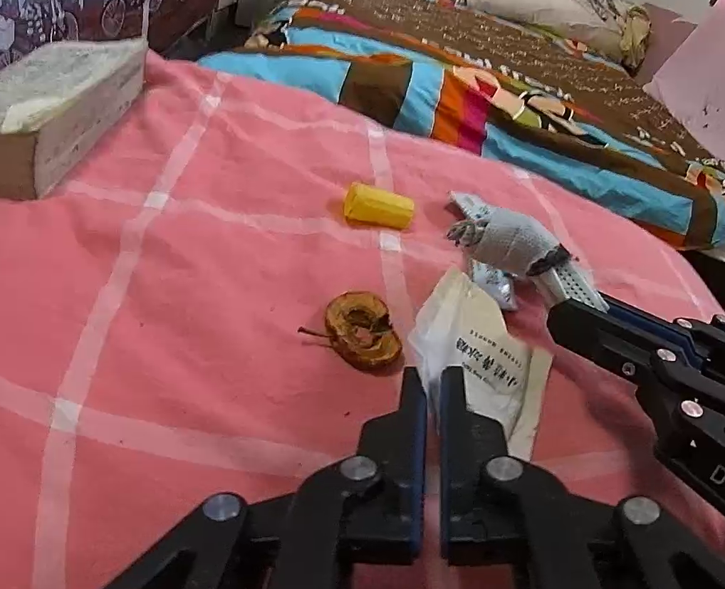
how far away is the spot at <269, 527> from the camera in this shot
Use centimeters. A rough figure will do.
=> 7 cm.
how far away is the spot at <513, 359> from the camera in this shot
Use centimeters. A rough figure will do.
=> 14 cm.
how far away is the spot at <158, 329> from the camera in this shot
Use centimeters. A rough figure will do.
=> 13 cm.
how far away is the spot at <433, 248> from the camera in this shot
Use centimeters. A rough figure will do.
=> 19 cm.
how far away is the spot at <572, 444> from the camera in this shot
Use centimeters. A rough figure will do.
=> 13 cm.
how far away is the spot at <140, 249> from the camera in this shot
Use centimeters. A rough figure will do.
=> 15 cm.
